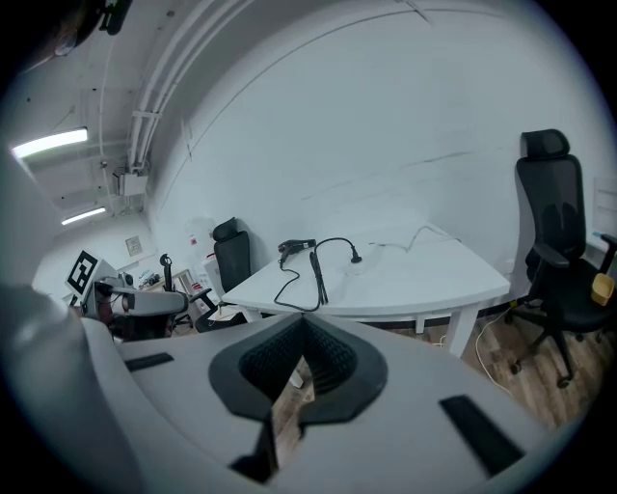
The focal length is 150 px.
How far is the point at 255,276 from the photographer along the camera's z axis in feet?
2.315

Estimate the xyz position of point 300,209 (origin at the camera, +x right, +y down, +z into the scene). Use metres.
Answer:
(-0.048, -0.226, 0.944)

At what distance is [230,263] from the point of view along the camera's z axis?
121.7 cm

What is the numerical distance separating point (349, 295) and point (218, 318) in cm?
112.5

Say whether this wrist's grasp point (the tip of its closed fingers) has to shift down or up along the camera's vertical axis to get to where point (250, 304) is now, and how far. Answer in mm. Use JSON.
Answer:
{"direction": "down", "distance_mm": 162}

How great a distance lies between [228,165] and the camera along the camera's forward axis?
1097mm

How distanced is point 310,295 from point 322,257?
29.2 centimetres

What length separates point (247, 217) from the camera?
1173 millimetres

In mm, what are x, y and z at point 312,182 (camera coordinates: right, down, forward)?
(32, -376, 853)

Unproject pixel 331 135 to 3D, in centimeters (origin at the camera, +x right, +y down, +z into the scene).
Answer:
(13.5, -62.0, 71.5)

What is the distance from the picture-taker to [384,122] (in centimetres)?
57.8

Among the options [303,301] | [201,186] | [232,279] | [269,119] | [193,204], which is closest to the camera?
[303,301]

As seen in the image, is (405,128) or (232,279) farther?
(232,279)

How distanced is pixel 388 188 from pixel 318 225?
0.461 m

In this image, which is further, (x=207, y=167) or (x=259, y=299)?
(x=207, y=167)

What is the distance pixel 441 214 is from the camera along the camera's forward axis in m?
0.604

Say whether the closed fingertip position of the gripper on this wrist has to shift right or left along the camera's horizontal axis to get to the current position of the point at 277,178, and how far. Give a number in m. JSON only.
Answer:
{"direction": "left", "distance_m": 0.202}

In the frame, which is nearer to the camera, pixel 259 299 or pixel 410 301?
pixel 410 301

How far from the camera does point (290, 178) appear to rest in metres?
0.902

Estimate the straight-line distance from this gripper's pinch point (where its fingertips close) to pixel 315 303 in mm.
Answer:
271

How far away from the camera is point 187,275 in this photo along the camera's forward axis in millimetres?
2314

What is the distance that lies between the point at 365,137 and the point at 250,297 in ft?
3.081

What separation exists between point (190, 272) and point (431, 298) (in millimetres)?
3246

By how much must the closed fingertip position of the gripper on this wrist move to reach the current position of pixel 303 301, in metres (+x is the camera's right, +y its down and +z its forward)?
(-0.005, 0.104, 0.276)

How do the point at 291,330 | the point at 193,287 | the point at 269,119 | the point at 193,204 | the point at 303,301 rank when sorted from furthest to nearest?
1. the point at 193,287
2. the point at 193,204
3. the point at 269,119
4. the point at 303,301
5. the point at 291,330

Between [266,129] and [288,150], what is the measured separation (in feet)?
0.852

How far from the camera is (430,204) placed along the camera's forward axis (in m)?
0.616
